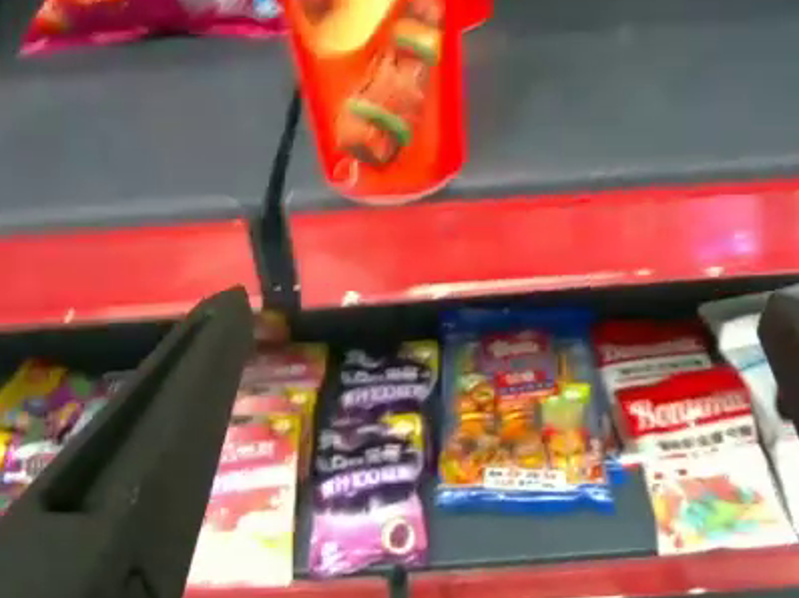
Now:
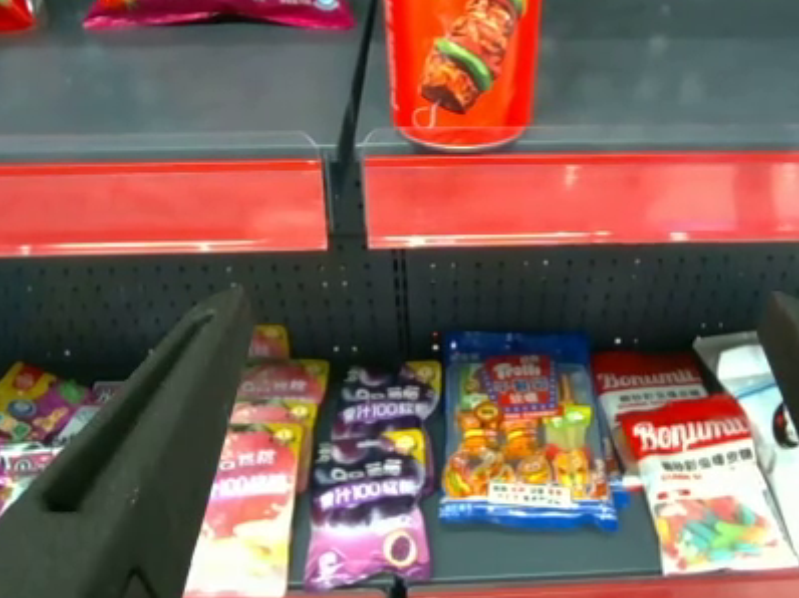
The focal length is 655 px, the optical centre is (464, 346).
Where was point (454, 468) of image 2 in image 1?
[450, 454]
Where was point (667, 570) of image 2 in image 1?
[662, 550]
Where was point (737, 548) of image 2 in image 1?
[734, 527]
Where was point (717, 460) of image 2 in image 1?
[716, 438]
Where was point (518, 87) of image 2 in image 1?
[447, 128]
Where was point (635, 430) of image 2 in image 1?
[632, 408]
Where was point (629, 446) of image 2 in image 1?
[627, 424]
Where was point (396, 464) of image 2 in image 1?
[394, 449]
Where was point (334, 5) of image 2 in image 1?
[275, 11]
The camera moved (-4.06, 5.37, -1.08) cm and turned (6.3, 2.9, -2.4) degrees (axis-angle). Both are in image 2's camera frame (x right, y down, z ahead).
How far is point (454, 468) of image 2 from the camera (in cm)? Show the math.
Match in image 1: (450, 454)
Lens distortion: small
Corrected for the turn = (450, 454) rotated by (-6.3, -2.9, 2.4) degrees = (410, 529)
Parallax in y = 529 - 468 = 61 px
Pixels from centre = 529 - 346 = 183 px
Depth = (focal length · move down - pixels from centre · move ahead) / parallax = (655 · 5.37 - 183 · (-1.08)) / 61 = (3517.35 - (-197.64)) / 61 = 3714.99 / 61 = 60.9 cm
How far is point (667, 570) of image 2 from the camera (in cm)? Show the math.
Match in image 1: (662, 550)
Lens distortion: small
Corrected for the turn = (662, 550) rotated by (-6.3, -2.9, 2.4) degrees = (623, 636)
Parallax in y = 636 - 570 = 66 px
Pixels from centre = 636 - 346 = 290 px
Depth = (focal length · move down - pixels from centre · move ahead) / parallax = (655 · 5.37 - 290 · (-1.08)) / 66 = (3517.35 - (-313.2)) / 66 = 3830.55 / 66 = 58.0 cm
